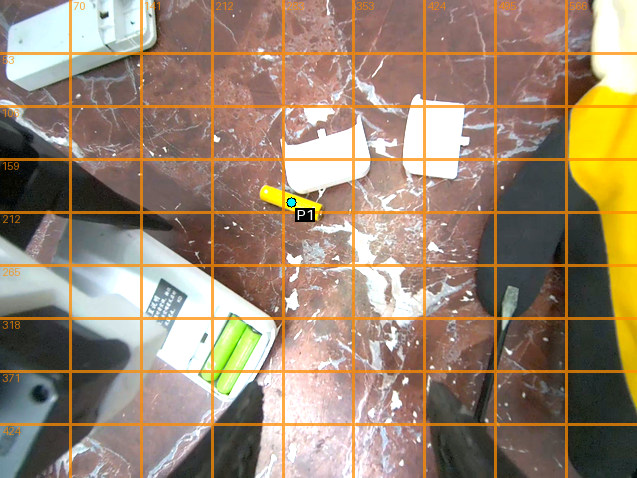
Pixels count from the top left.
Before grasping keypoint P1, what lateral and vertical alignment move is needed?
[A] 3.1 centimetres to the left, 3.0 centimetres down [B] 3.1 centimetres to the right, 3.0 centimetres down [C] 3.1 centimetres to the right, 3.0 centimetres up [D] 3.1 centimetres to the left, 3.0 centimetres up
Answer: [D]
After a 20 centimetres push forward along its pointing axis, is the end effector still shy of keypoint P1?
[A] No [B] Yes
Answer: [A]
